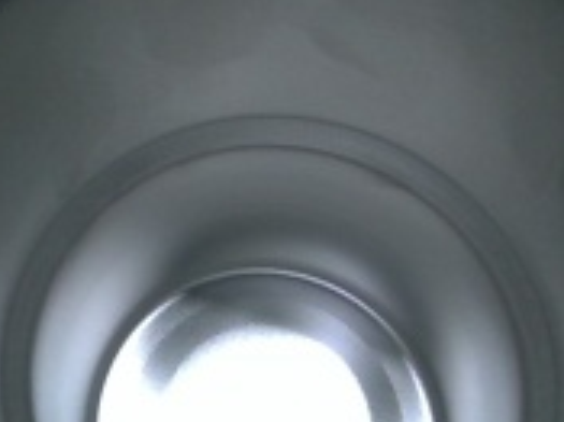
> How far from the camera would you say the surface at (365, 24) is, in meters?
0.08 m.
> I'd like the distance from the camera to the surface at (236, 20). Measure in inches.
3 in.
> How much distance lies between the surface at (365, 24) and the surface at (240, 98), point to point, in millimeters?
18 mm.
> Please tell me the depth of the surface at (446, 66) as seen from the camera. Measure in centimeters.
8 cm.
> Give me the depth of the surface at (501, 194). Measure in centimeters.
8 cm.
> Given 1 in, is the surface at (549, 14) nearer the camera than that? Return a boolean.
False
